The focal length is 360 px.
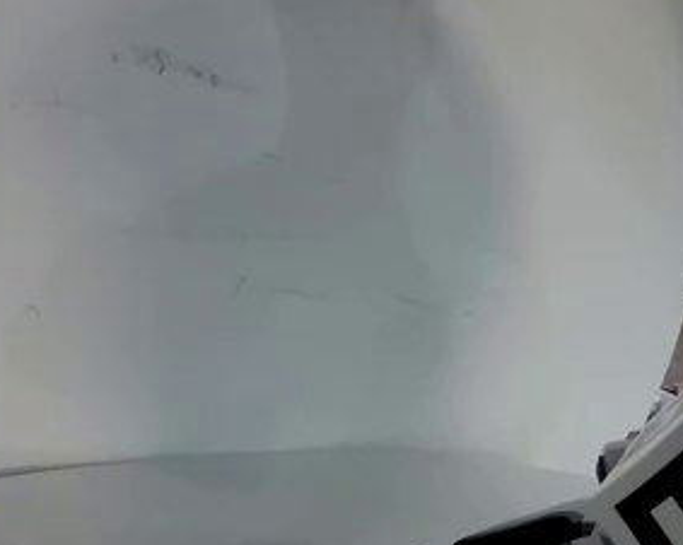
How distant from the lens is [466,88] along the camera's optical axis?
41.4 centimetres

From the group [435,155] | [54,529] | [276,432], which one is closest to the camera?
[54,529]

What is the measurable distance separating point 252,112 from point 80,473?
31.6 cm

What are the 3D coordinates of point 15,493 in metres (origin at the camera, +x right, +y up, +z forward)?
(-0.229, -0.138, 0.159)

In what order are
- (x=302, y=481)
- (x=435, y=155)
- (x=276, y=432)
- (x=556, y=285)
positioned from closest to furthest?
(x=302, y=481), (x=276, y=432), (x=435, y=155), (x=556, y=285)

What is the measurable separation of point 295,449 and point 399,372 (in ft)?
0.48

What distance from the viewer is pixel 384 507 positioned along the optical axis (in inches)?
10.98

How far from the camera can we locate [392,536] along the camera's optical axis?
0.24m

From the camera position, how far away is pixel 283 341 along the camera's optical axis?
0.32m

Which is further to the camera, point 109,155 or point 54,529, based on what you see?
point 109,155

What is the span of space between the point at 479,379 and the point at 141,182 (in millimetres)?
469

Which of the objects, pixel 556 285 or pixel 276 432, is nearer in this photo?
pixel 276 432

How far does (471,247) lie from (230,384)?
317mm

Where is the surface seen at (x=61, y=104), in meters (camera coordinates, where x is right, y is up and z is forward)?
(-0.178, 0.130, 0.213)

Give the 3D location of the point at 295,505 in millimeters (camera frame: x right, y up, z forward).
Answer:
(-32, -184, 249)

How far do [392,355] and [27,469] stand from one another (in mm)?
373

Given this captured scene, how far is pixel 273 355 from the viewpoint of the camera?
0.32m

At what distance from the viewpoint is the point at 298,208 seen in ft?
1.04

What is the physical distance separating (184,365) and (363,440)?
0.23 m

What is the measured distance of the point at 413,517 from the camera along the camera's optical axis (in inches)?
10.80

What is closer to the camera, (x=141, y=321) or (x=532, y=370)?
(x=141, y=321)

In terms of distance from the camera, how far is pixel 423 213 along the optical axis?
1.302 feet

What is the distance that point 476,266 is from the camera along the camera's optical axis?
1.491 feet
